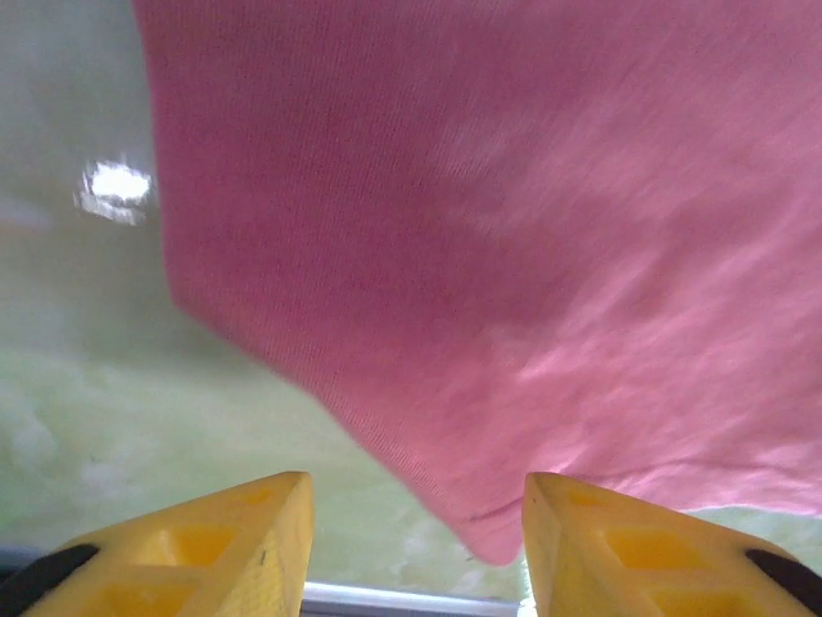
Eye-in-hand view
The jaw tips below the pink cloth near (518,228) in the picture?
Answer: yes
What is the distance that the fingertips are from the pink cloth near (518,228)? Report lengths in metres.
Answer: 0.052 metres
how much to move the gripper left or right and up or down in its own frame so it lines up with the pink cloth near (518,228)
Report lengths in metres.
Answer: right: 0.021 metres, up: 0.036 metres
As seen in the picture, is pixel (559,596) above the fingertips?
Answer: no
